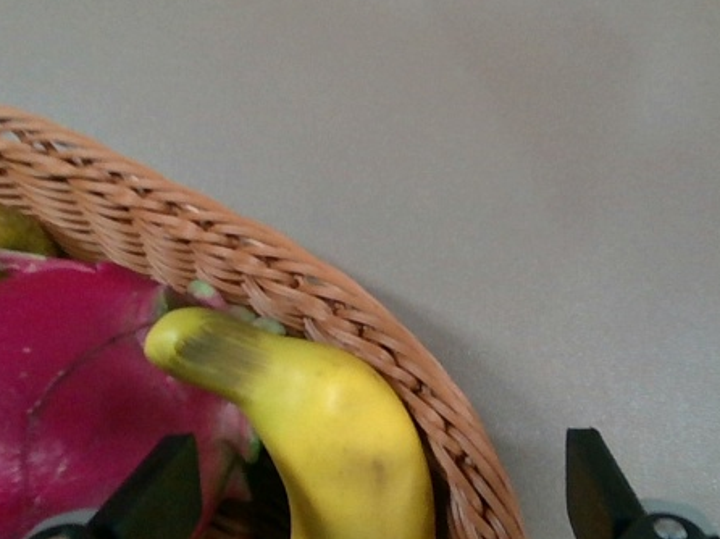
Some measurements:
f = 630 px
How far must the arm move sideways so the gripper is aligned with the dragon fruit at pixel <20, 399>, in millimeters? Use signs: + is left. 87
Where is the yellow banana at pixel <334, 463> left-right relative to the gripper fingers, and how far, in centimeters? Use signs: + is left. 1.2
